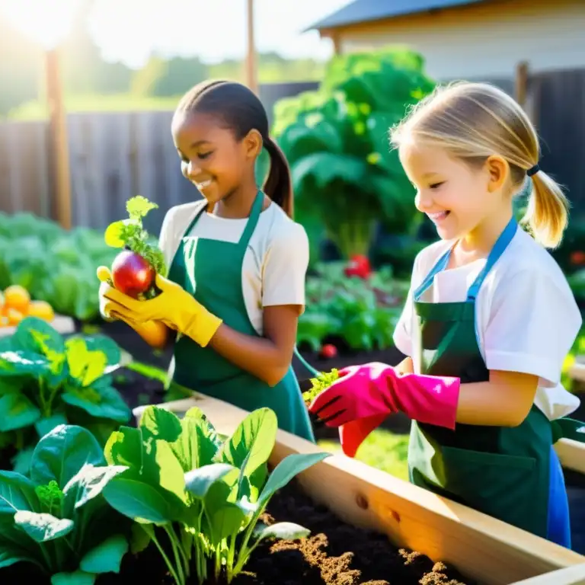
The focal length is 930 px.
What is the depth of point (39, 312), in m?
5.141
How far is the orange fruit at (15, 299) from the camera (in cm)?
533.2
